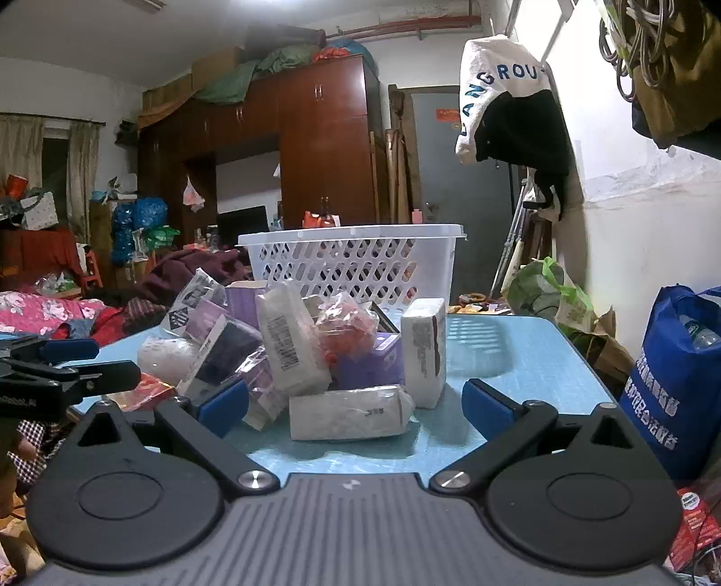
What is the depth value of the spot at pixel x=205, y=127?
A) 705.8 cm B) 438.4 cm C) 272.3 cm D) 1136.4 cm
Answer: C)
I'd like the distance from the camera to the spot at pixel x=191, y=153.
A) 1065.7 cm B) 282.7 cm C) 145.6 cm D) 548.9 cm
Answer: B)
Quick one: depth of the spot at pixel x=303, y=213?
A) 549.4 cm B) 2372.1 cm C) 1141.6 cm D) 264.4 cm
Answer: D)
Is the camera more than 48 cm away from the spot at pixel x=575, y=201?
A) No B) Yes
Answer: B)
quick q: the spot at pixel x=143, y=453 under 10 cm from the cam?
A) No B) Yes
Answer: B)
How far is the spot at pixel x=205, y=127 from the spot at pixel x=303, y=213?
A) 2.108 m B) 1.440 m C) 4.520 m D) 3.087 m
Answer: B)
